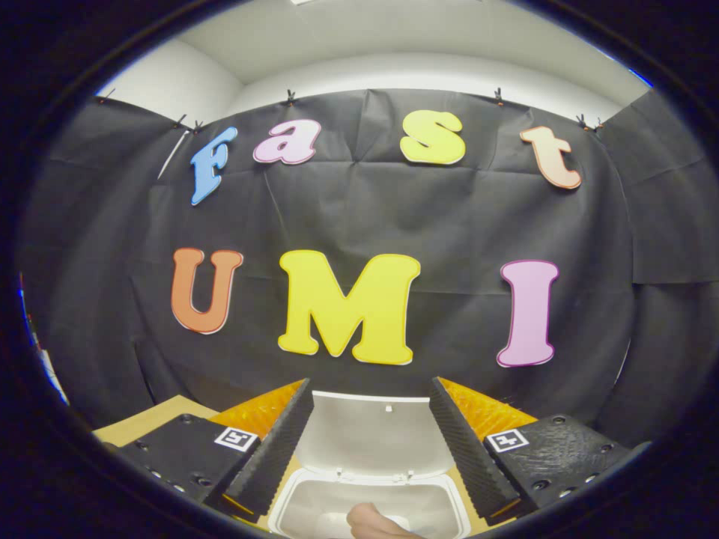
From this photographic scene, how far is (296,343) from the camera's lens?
58.2cm

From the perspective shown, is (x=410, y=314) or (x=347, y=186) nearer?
(x=410, y=314)

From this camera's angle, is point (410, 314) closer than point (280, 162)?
Yes

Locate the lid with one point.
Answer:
[374,441]

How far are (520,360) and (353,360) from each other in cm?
42.9

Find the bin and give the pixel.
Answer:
[314, 512]

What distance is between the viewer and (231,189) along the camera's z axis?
0.666m

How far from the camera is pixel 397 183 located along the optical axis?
594 mm

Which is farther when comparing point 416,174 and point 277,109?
point 277,109

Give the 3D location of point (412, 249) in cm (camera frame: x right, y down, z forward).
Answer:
(12.6, -5.5, 56.4)

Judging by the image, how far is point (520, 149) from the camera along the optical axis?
1.676ft

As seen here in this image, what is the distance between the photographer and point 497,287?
0.502 m

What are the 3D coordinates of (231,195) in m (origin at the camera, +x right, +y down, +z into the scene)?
(-0.420, -0.272, 0.662)

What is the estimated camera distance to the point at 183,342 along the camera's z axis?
0.617 m

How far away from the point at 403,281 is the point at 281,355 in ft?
1.287

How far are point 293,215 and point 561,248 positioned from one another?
2.378 feet

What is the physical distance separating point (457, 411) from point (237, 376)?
27.63 inches

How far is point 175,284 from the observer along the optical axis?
647mm

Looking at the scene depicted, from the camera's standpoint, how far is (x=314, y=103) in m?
0.673
